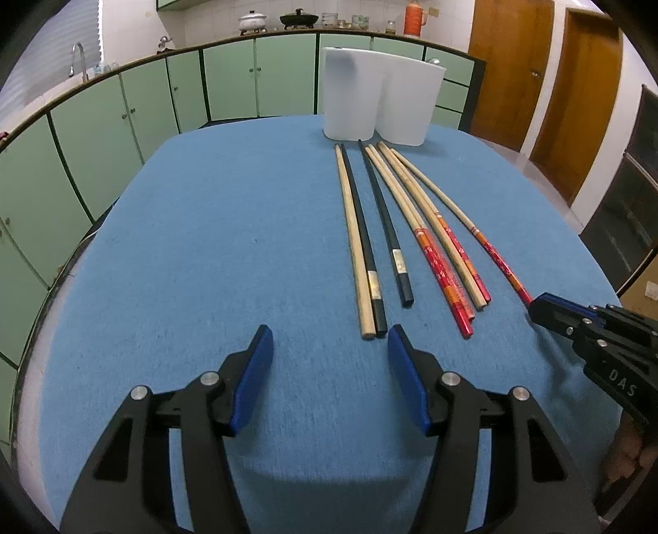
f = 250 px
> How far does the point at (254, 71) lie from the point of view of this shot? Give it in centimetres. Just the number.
139.1
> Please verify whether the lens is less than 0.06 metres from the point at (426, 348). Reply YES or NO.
NO
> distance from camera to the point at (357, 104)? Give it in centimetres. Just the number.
25.4
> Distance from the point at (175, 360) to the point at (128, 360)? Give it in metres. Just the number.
0.038
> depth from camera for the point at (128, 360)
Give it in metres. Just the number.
0.111
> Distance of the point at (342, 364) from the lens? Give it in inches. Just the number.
4.9
